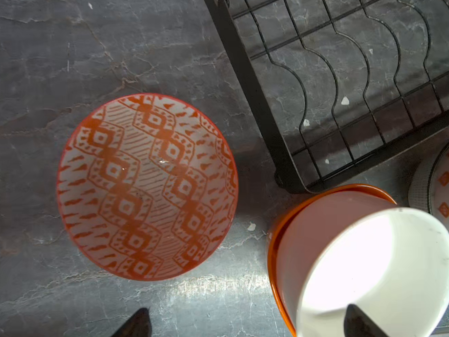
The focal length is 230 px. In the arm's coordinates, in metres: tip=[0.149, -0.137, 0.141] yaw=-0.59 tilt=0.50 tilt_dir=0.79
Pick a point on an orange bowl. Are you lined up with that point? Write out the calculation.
Orange bowl: at (285, 220)
Where the gripper would land: (231, 246)
Error right in the picture ≈ 0.035 m
Error up in the picture ≈ 0.031 m
Picture right, in the arm's axes = (cos(yaw), sin(yaw)) = (cos(-0.59), sin(-0.59)) = (0.831, -0.556)
Picture up, in the arm's axes = (-sin(yaw), cos(yaw)) = (0.556, 0.831)
Move = error right * picture right + error up * picture up = 0.035 * (0.831, -0.556) + 0.031 * (0.556, 0.831) = (0.046, 0.006) m
Target = tip + move = (0.149, -0.137) + (0.046, 0.006) = (0.195, -0.131) m
Length of the move = sqrt(0.046^2 + 0.006^2) = 0.046 m
Lined up (within 0.02 m)? 0.046 >= 0.02, so no
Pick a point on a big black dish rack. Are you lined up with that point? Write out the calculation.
Big black dish rack: at (362, 66)
Where the gripper would land: (231, 246)
Error right in the picture ≈ 0.140 m
Error up in the picture ≈ 0.176 m
Picture right, in the arm's axes = (cos(yaw), sin(yaw)) = (cos(-0.59), sin(-0.59)) = (0.831, -0.556)
Picture up, in the arm's axes = (-sin(yaw), cos(yaw)) = (0.556, 0.831)
Move = error right * picture right + error up * picture up = 0.140 * (0.831, -0.556) + 0.176 * (0.556, 0.831) = (0.214, 0.068) m
Target = tip + move = (0.149, -0.137) + (0.214, 0.068) = (0.363, -0.069) m
Length of the move = sqrt(0.214^2 + 0.068^2) = 0.225 m
Lined up (within 0.02 m)? 0.225 >= 0.02, so no
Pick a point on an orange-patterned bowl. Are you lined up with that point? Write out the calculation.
Orange-patterned bowl: at (147, 187)
Where the gripper would land: (231, 246)
Error right in the picture ≈ -0.072 m
Error up in the picture ≈ 0.054 m
Picture right, in the arm's axes = (cos(yaw), sin(yaw)) = (cos(-0.59), sin(-0.59)) = (0.831, -0.556)
Picture up, in the arm's axes = (-sin(yaw), cos(yaw)) = (0.556, 0.831)
Move = error right * picture right + error up * picture up = -0.072 * (0.831, -0.556) + 0.054 * (0.556, 0.831) = (-0.030, 0.085) m
Target = tip + move = (0.149, -0.137) + (-0.030, 0.085) = (0.119, -0.052) m
Length of the move = sqrt((-0.030)^2 + 0.085^2) = 0.090 m
Lined up (within 0.02 m)? 0.090 >= 0.02, so no
